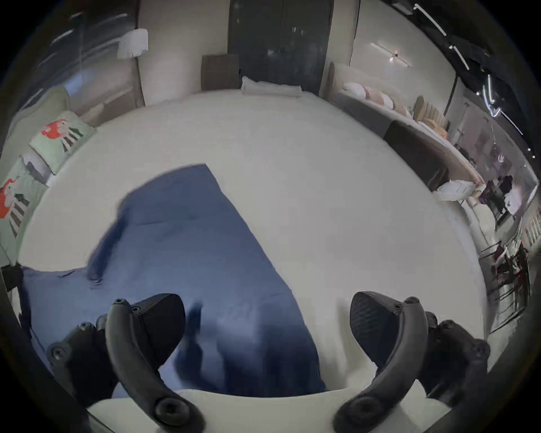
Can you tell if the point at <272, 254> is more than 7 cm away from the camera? Yes
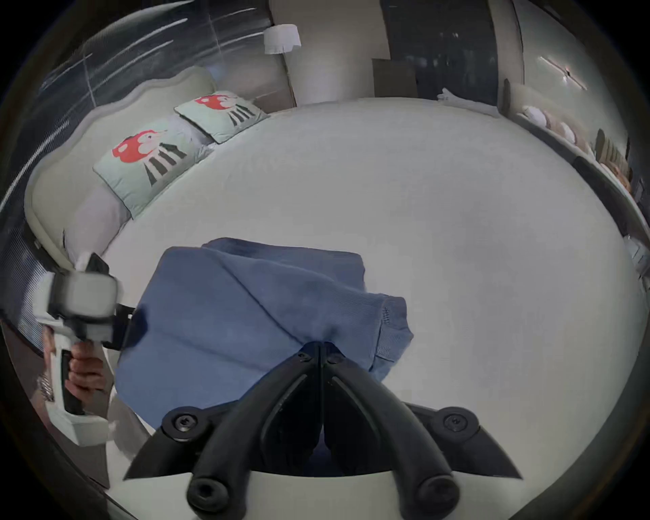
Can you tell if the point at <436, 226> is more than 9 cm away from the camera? Yes
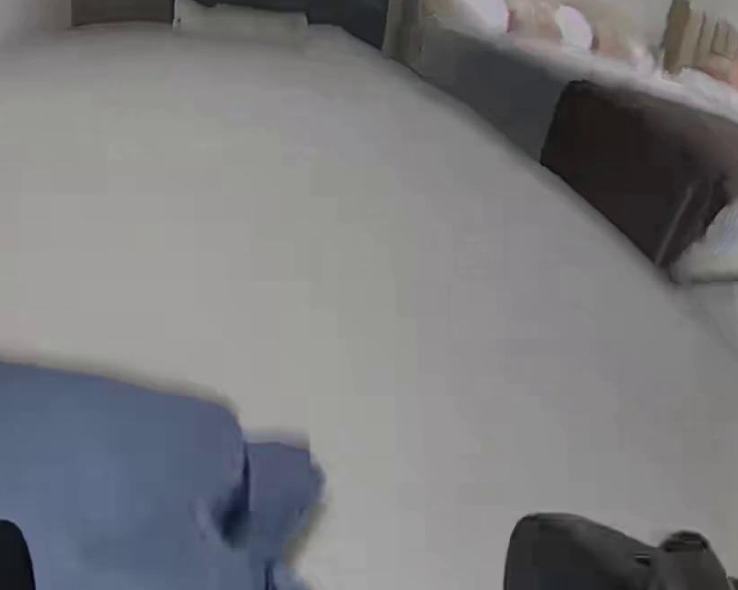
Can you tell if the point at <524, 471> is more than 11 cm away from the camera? Yes
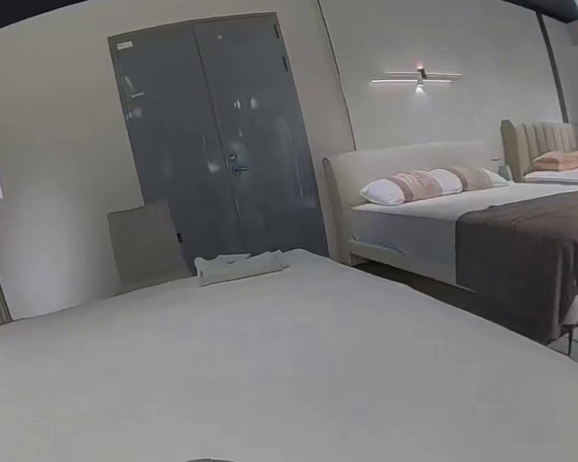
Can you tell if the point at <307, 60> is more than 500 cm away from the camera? No
